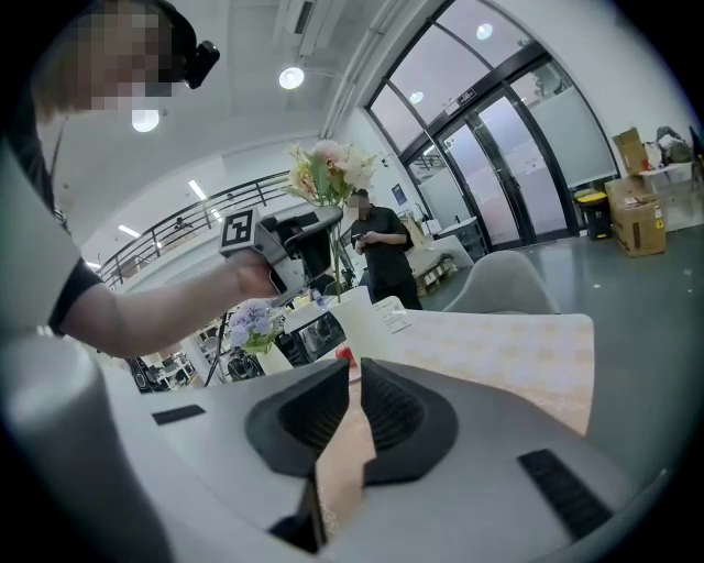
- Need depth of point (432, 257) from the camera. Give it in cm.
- 265.0 centimeters.
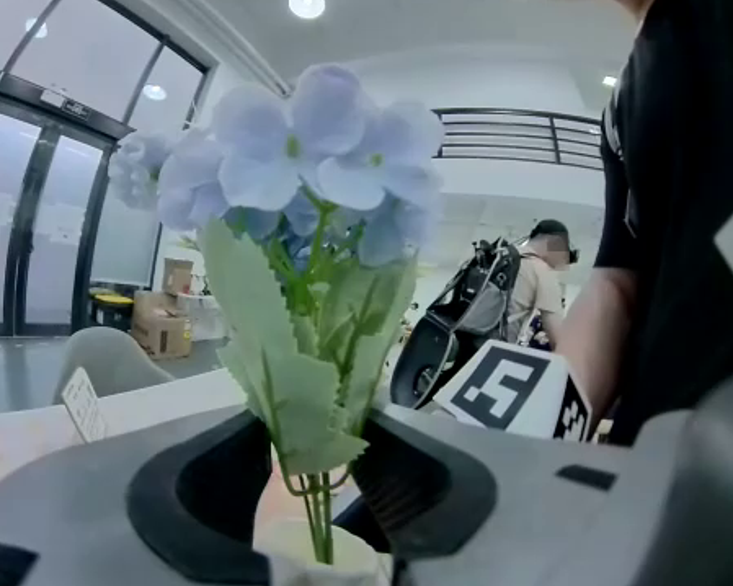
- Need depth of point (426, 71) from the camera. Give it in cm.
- 312.6 centimeters.
